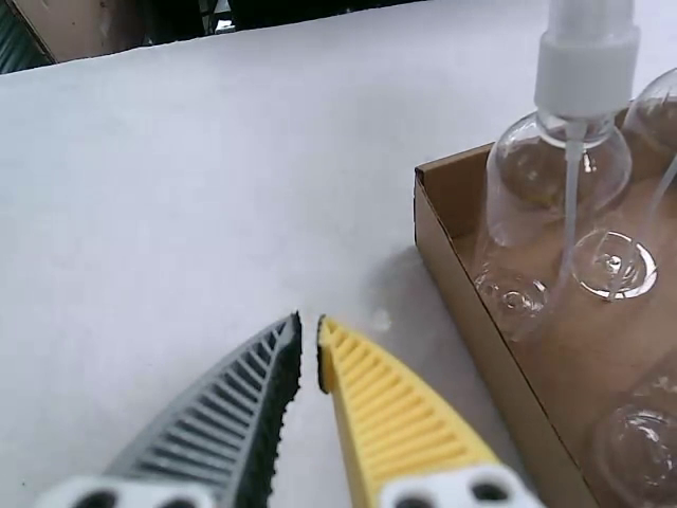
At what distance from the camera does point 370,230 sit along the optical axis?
0.832 feet

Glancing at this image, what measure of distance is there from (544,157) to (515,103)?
184 mm

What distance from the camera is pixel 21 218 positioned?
0.289m

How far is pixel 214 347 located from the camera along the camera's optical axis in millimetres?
221

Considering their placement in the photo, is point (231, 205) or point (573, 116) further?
point (231, 205)

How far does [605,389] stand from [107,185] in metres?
0.291

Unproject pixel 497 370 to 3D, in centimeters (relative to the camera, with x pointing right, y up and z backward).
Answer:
(5.7, -4.2, -17.4)

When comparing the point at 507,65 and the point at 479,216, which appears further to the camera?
the point at 507,65

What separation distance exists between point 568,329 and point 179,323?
18.0cm

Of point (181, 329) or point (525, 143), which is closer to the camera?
point (525, 143)

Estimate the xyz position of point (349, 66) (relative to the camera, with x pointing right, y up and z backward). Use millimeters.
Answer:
(7, 139, -352)

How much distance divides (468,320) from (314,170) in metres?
0.139

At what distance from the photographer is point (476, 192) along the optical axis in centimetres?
22.1

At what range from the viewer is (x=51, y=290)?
25.2 centimetres

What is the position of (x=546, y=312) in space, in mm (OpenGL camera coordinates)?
(93, -26, -215)

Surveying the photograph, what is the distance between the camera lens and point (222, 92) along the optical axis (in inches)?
13.75

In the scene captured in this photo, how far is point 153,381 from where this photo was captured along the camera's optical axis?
21.4 cm

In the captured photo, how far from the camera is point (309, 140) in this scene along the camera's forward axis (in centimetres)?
30.5

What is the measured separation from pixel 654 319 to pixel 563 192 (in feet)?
0.351

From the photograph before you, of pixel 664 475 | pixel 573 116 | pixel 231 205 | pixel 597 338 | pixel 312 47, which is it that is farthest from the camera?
pixel 312 47

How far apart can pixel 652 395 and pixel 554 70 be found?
145mm

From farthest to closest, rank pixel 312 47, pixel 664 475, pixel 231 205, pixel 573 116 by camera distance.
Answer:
pixel 312 47, pixel 231 205, pixel 664 475, pixel 573 116

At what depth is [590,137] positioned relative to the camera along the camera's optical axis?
0.134m
